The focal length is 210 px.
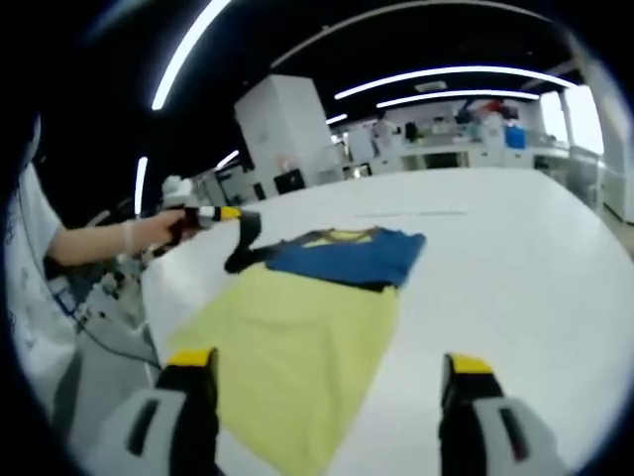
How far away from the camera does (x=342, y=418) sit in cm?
13.8

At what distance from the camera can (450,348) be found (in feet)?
0.537

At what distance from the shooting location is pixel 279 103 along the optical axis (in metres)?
2.237

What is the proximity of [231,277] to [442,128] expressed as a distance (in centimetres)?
616.1

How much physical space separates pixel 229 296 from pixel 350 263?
252 mm

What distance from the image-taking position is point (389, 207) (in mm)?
564

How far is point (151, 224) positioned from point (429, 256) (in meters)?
0.529

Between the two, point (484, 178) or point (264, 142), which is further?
point (264, 142)

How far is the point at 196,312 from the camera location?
374 millimetres

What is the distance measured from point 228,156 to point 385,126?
161.01 inches

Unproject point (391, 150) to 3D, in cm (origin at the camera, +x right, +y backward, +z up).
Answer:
(77.8, -216.5, 126.3)

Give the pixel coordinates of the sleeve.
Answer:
(243, 250)

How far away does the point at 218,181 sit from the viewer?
5.192 metres

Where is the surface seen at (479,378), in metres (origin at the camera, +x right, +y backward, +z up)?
(0.072, -0.064, -0.057)

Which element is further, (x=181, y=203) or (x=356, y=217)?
(x=356, y=217)

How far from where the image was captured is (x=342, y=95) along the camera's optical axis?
12.867 ft

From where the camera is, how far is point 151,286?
0.693m

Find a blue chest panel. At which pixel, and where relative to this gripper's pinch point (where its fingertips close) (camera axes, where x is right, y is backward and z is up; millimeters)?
(346, 258), offset (24, -246, 51)

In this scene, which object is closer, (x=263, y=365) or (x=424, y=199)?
(x=263, y=365)
